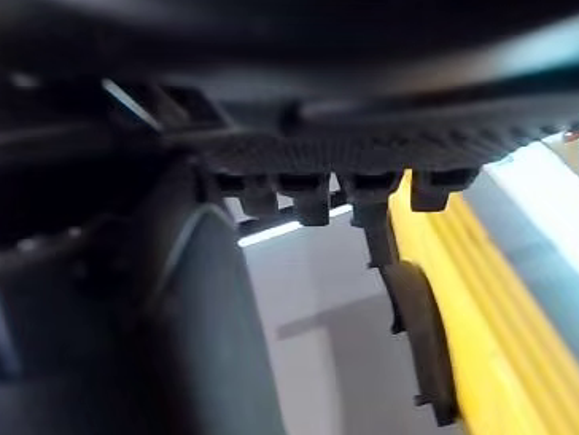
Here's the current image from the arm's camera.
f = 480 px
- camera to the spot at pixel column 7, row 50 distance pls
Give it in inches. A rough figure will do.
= 2
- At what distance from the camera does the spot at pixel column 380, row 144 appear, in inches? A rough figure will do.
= 3
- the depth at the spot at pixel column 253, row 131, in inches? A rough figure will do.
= 3
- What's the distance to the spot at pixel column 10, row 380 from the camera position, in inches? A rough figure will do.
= 2
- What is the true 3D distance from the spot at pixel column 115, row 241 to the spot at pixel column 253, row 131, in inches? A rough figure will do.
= 1
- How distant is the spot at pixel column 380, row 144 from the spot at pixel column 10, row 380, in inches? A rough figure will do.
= 2
